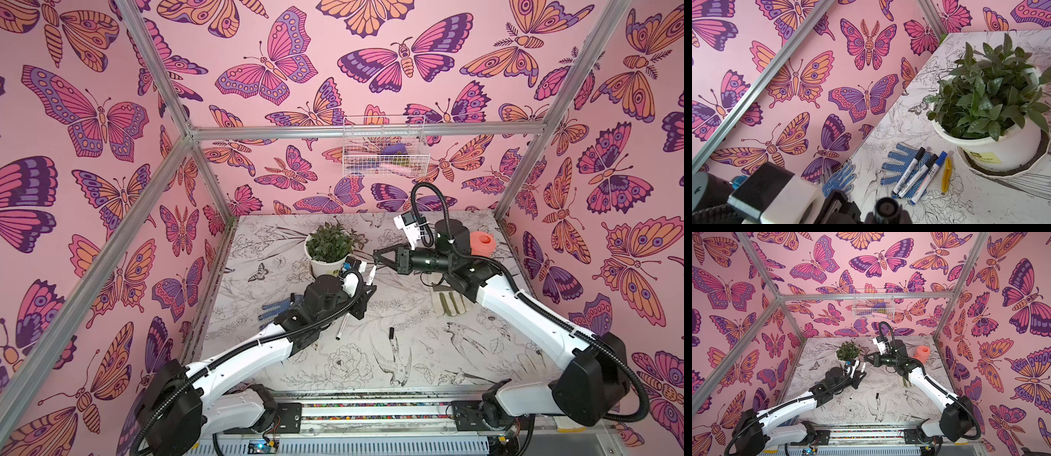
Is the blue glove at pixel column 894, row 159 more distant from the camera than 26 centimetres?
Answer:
Yes.
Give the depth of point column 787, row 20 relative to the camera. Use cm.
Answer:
57.7 centimetres.
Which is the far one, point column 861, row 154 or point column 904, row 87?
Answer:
Point column 904, row 87.
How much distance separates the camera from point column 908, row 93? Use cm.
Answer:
67.0 centimetres.
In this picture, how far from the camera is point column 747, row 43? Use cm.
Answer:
56.4 centimetres.
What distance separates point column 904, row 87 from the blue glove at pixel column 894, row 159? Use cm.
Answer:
36.6 centimetres.
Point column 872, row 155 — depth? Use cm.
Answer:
61.4 centimetres.
